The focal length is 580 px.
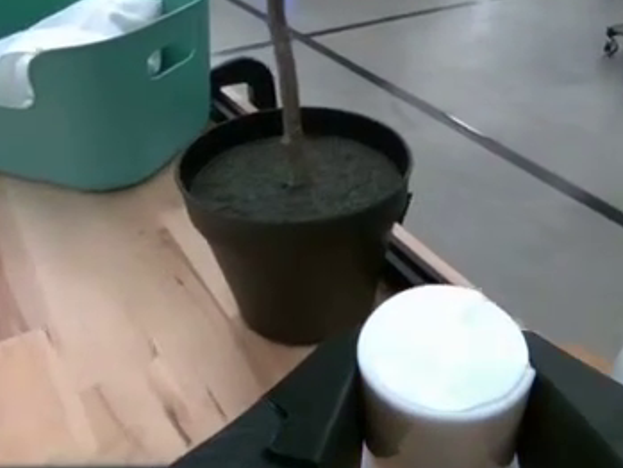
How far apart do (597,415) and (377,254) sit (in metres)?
0.241

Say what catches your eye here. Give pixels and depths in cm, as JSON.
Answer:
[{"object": "black pot", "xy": [297, 233], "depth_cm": 26.4}, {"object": "small labelled bottle", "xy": [440, 399], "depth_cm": 7.9}]

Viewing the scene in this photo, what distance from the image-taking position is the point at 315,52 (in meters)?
3.203

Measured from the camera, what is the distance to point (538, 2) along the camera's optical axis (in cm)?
379.9

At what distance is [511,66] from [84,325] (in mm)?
2978

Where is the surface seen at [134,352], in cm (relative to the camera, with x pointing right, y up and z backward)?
(-9.8, -6.7, -33.8)

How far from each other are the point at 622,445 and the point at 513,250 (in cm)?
178.4

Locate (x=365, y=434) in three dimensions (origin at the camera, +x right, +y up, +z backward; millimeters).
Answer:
(9, -33, -95)

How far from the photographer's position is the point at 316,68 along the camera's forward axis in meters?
3.011

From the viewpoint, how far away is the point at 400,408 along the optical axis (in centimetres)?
8.0

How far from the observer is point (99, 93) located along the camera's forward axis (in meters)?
0.420

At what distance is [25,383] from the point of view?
326 mm

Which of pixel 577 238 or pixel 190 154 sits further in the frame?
pixel 577 238

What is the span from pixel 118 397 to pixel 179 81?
0.864 ft

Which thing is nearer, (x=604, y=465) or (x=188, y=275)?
(x=604, y=465)

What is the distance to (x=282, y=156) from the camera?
338 mm

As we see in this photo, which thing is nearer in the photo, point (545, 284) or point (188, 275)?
point (188, 275)

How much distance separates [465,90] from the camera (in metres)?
2.733
